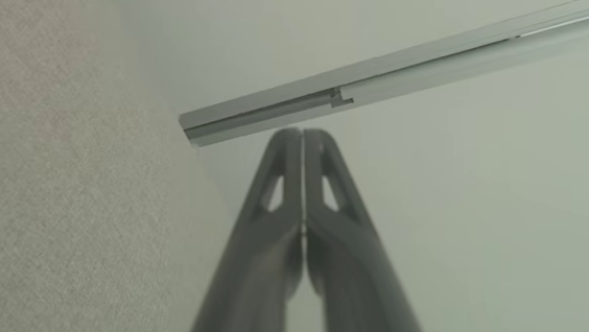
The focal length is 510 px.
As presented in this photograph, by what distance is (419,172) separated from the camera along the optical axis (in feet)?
2.601

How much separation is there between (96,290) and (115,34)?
182 mm

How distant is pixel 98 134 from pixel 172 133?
117 mm

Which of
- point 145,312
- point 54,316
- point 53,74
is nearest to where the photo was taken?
point 54,316

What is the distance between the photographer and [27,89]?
0.850 ft

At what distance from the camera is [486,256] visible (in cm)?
87.8

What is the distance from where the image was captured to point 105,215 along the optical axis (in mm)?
302

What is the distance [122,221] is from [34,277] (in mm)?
80

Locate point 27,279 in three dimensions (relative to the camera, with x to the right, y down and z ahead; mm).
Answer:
(-116, 49, 237)

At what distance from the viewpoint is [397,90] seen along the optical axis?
0.713 m

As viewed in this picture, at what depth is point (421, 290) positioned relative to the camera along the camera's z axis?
0.941m

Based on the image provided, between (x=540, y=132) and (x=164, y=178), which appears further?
(x=540, y=132)

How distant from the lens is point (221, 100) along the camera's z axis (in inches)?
29.70

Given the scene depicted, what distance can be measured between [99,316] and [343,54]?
19.95 inches

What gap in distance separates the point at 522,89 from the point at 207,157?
0.476 m

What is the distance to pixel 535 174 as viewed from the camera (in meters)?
0.773

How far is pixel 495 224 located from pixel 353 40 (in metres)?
0.386

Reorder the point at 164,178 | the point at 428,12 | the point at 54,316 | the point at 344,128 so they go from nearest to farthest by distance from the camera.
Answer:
the point at 54,316
the point at 164,178
the point at 428,12
the point at 344,128

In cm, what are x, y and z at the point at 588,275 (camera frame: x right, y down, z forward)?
(48.7, 18.0, 87.7)

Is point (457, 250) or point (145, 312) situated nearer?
point (145, 312)

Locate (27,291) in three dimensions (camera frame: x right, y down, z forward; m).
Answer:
(-0.115, 0.054, 0.235)

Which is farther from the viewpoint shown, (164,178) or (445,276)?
(445,276)

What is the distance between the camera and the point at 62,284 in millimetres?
256
